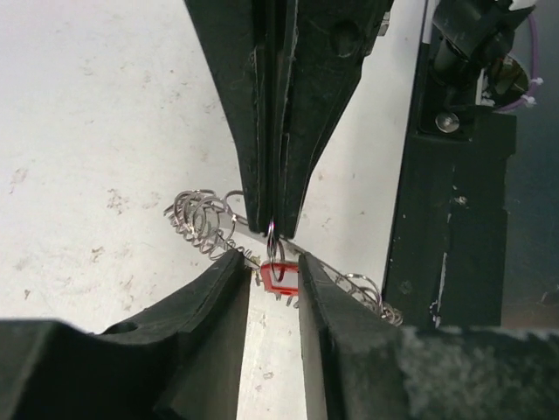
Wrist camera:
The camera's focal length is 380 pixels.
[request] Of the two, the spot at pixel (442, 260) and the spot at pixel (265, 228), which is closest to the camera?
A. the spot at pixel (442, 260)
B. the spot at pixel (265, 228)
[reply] B
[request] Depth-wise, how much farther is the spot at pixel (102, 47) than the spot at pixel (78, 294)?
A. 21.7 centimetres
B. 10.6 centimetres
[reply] B
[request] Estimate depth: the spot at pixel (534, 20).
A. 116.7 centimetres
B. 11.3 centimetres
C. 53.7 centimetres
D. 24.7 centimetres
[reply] C
